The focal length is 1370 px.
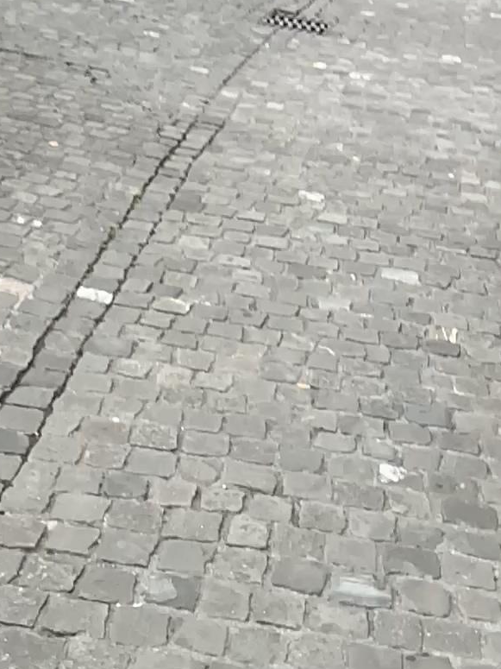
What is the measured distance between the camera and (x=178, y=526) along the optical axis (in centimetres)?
255

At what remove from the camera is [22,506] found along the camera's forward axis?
2539 mm

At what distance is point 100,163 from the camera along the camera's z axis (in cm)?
457

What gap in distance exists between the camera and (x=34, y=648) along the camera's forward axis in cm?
216

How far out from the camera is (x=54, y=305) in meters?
3.43

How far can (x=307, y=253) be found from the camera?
4026 millimetres

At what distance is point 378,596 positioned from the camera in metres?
2.41

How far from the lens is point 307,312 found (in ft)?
11.8

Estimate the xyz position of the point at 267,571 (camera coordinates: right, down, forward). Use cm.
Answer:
(3, 40, 244)

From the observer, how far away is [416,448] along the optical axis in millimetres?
2951
